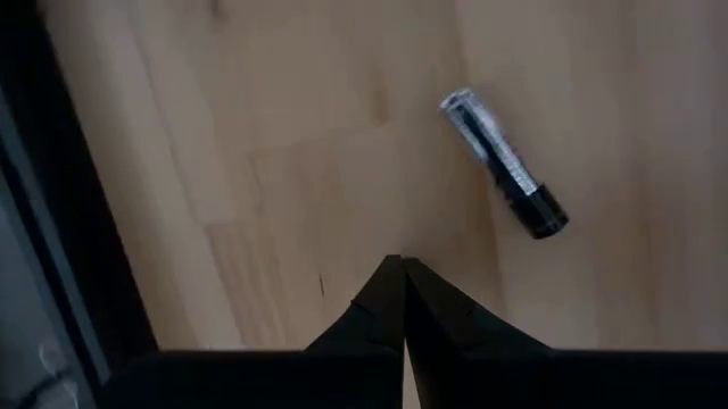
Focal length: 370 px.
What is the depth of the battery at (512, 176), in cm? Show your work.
Physical span ≈ 4.1 cm
Edge pixels: (451, 93), (554, 233)
Apparent span = √((554 - 451)² + (233 - 93)²) = 174 px
Distance from the camera = focal length × physical span / apparent span = 370 × 4.1 / 174 = 8.7 cm
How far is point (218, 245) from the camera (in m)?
0.114
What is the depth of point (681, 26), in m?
0.075
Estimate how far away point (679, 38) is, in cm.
7.5
